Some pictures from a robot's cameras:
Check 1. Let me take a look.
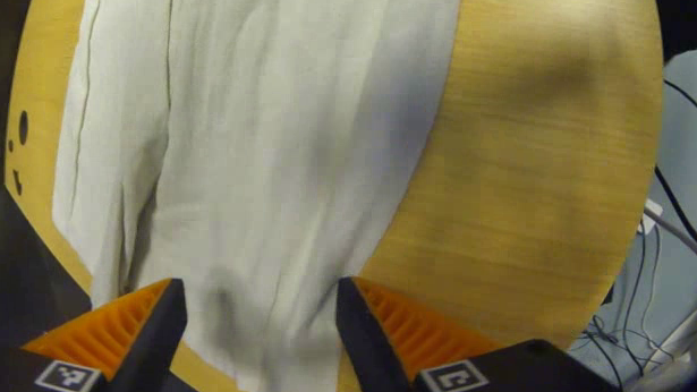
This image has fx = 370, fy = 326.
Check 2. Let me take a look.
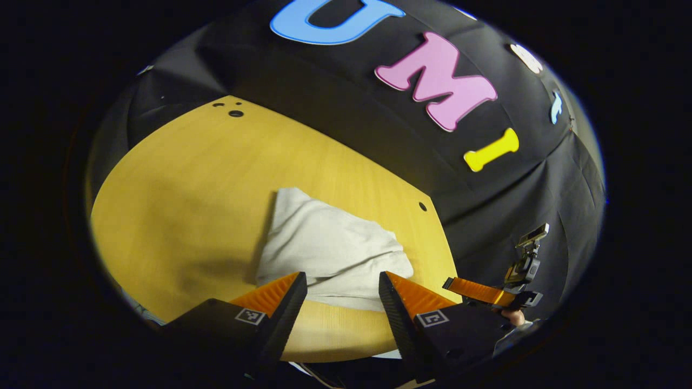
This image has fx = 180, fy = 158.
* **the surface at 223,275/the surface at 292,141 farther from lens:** The surface at 292,141.
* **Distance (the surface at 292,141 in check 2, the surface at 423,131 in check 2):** 463 mm.
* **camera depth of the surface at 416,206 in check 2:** 783 mm.
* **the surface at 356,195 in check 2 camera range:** 535 mm.
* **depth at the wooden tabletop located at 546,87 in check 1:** 113 mm.
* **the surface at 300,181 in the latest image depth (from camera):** 427 mm.
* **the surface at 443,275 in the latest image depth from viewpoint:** 541 mm.
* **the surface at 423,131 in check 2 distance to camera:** 544 mm.
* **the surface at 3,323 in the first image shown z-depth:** 376 mm.
